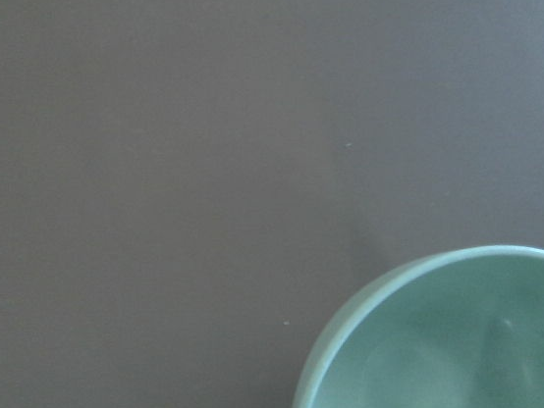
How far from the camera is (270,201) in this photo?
23.4 centimetres

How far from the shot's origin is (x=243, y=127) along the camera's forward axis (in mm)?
232

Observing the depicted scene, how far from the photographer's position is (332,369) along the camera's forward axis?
199 millimetres

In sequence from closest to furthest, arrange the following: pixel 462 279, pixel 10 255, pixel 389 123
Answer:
pixel 462 279 → pixel 10 255 → pixel 389 123

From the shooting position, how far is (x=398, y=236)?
24.1 cm

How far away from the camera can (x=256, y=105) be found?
23.4 cm

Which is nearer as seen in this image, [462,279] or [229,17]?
[462,279]

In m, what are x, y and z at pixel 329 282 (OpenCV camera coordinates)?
(0.029, 0.041, 0.236)

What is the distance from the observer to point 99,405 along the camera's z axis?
22.1 centimetres

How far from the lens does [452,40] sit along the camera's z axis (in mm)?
247

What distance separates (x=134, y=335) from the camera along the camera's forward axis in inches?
8.80

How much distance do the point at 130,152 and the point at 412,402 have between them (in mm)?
176

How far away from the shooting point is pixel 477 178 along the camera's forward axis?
247mm

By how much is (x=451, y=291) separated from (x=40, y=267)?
189 millimetres

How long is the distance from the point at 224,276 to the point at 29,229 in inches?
3.82

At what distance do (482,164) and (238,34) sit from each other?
14.6 cm

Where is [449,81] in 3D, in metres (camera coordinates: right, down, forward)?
(0.095, -0.065, 0.246)

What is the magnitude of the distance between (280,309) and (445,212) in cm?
10.1

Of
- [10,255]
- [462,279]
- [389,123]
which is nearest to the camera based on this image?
[462,279]

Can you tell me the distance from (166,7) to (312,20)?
75 millimetres

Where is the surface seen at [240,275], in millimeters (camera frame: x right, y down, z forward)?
(-16, 36, 231)

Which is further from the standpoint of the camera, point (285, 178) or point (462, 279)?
point (285, 178)

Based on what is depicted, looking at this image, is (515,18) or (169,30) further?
(515,18)
